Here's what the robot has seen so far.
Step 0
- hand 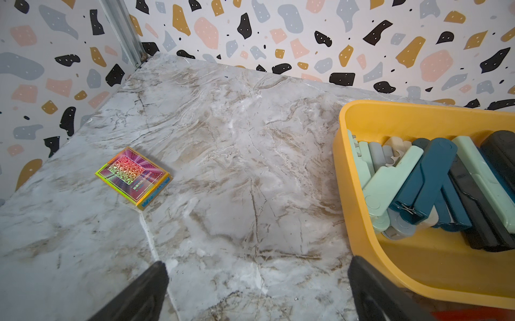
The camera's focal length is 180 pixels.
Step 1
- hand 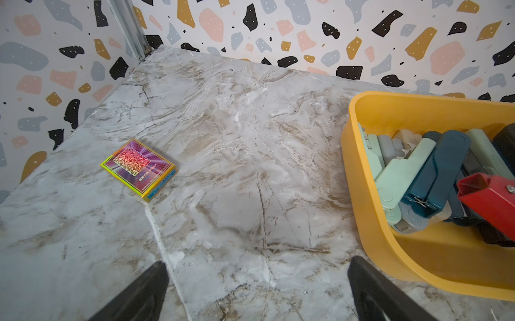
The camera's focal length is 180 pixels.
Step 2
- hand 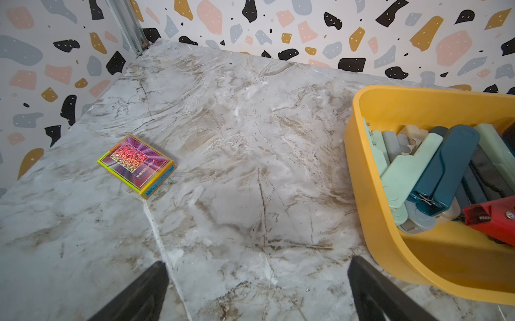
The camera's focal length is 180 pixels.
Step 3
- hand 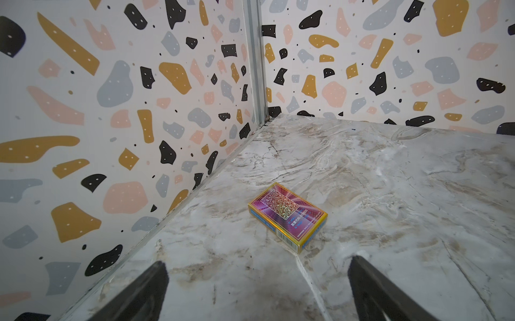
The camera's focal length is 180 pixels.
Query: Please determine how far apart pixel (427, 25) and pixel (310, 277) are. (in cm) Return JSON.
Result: {"answer_cm": 44.8}
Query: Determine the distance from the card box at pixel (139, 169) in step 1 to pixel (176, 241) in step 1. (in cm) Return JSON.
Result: {"answer_cm": 10.9}
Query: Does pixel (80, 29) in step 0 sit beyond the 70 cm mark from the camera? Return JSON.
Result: {"answer": false}
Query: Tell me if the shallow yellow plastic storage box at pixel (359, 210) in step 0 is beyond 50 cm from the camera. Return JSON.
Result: {"answer": false}
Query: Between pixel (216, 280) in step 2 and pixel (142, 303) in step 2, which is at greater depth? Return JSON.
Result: {"answer": "pixel (216, 280) in step 2"}
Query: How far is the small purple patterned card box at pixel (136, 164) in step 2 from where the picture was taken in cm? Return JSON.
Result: {"answer_cm": 25.0}
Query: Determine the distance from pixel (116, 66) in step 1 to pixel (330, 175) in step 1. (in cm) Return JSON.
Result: {"answer_cm": 53.8}
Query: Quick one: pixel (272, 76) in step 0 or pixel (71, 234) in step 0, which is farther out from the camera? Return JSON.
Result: {"answer": "pixel (272, 76) in step 0"}
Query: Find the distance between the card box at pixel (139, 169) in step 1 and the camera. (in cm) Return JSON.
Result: {"answer_cm": 25.4}
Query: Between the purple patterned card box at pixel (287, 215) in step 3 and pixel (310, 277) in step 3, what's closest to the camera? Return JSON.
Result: {"answer": "pixel (310, 277) in step 3"}
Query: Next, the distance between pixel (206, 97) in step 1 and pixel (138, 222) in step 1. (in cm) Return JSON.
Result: {"answer_cm": 24.7}
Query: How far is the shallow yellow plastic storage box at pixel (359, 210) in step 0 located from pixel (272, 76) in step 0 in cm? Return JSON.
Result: {"answer_cm": 35.2}
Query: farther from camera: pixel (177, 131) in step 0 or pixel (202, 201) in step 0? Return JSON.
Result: {"answer": "pixel (177, 131) in step 0"}
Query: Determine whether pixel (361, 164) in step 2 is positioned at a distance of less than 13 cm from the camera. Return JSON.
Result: {"answer": false}
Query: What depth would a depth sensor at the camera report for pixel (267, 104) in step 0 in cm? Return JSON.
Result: {"answer_cm": 38.0}
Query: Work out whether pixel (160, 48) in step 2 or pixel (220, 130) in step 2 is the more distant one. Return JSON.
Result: {"answer": "pixel (160, 48) in step 2"}
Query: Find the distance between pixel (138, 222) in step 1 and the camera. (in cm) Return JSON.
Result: {"answer_cm": 23.5}
